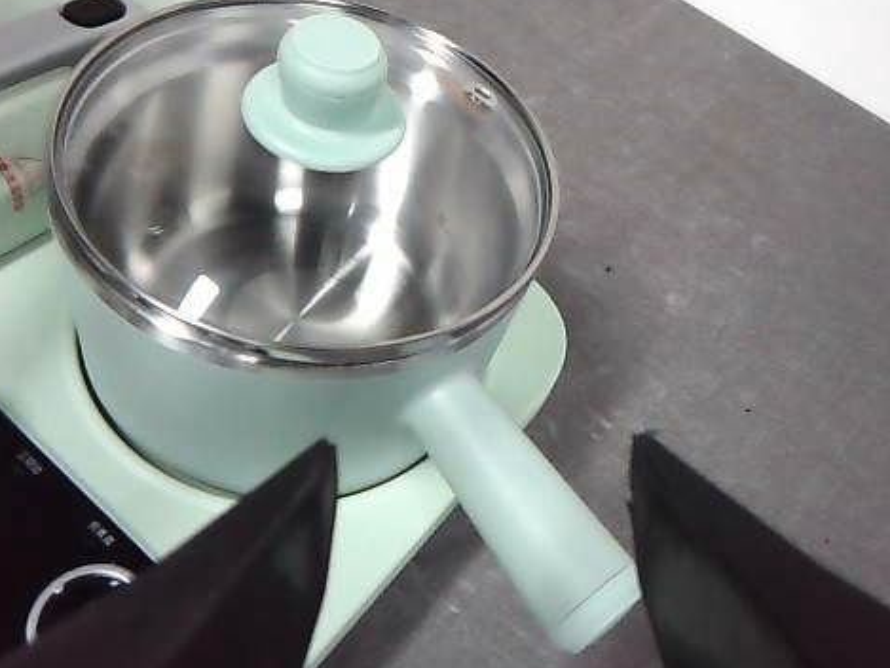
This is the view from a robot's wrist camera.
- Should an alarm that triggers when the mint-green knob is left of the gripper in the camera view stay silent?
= no
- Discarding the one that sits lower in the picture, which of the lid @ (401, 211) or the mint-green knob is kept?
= the mint-green knob
